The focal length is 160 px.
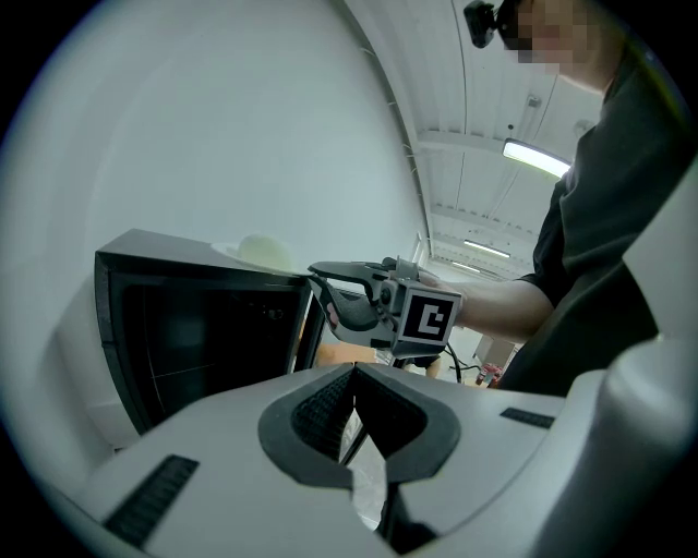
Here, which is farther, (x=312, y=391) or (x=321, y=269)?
(x=321, y=269)

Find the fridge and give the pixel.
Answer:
(196,327)

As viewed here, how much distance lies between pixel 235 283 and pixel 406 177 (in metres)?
2.450

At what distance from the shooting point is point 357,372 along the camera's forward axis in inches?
3.81

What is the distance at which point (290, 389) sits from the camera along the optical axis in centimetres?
6.9

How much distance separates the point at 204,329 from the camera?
41.3cm

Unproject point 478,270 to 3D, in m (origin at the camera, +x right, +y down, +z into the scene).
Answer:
(4.172, -0.318, 4.617)

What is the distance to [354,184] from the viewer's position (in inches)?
47.90

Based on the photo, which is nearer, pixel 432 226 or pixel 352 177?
pixel 352 177

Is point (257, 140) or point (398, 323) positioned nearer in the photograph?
point (398, 323)

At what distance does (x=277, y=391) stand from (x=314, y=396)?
18 mm

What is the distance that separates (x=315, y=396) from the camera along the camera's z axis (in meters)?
0.068

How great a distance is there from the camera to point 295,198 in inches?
32.91

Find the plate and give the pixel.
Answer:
(224,250)

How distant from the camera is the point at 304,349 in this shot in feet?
1.169

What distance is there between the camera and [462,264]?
488.0 cm

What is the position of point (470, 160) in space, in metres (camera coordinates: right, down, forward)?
(1.551, -1.558, 1.573)

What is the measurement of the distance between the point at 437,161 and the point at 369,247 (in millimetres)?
1699

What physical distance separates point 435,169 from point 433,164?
0.432ft
